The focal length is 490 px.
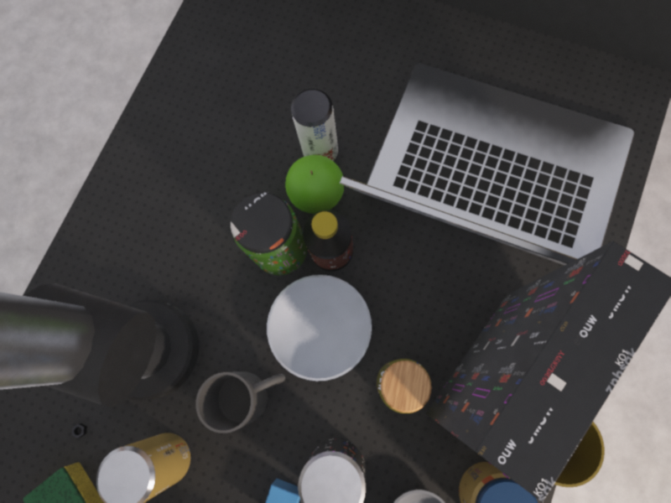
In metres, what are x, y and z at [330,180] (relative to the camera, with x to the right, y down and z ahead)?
(-0.007, -0.095, 0.658)

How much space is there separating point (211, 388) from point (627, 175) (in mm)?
653

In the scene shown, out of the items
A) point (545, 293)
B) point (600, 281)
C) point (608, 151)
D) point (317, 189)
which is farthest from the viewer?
point (608, 151)

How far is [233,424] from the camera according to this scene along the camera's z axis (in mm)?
633

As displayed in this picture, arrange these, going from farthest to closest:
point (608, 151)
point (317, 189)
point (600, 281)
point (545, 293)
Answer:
point (608, 151), point (317, 189), point (545, 293), point (600, 281)

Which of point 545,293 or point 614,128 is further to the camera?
point 614,128

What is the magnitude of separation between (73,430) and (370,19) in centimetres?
75.3

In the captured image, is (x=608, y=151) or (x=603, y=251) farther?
(x=608, y=151)

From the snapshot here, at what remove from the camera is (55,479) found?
0.618 metres

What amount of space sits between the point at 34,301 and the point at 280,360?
308 mm

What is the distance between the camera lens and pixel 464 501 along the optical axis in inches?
23.14

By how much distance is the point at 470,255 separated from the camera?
69.4cm

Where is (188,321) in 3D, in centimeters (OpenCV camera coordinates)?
(-20.3, 9.6, 67.3)

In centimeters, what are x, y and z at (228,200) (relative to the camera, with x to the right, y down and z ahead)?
(-16.1, -7.6, 73.4)

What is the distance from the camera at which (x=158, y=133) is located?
767 mm

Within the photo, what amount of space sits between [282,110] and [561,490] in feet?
4.078

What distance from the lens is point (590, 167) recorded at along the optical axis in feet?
2.300

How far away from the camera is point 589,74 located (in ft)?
2.453

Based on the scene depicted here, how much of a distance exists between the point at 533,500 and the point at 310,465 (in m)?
0.244

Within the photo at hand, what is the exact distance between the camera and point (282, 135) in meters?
0.754

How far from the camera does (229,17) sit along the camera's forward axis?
80.9 centimetres

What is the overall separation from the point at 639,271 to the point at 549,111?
418 mm
